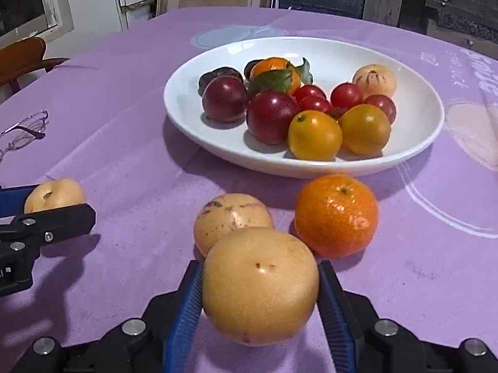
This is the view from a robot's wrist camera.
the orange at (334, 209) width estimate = 4.6 cm.
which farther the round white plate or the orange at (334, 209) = The round white plate.
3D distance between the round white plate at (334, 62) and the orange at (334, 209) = 25.9 cm.
